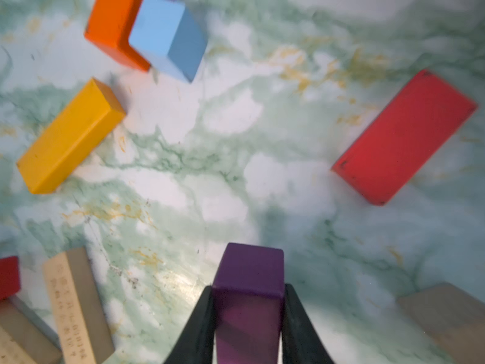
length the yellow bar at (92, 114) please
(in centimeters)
Approx. 9.1 cm.

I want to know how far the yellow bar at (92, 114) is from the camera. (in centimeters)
Approx. 14.3 cm.

